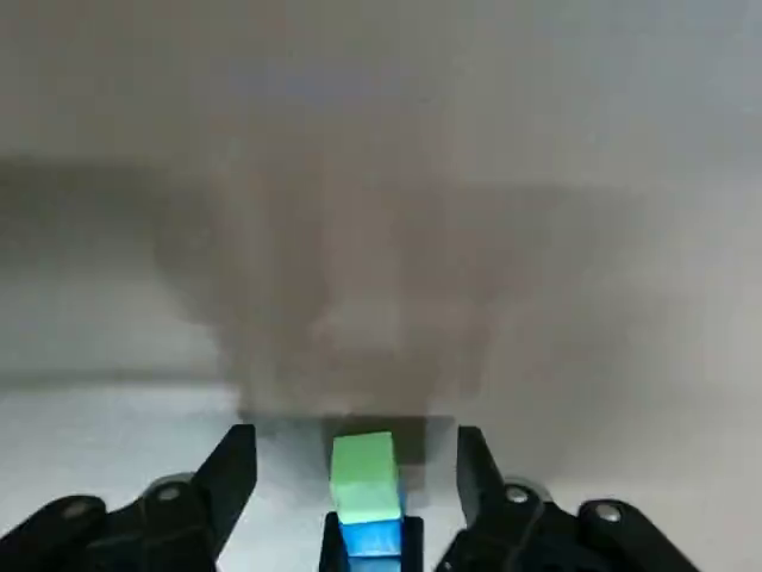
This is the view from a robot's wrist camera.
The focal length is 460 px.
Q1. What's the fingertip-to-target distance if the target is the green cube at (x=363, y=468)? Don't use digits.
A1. Twenty-six millimetres.

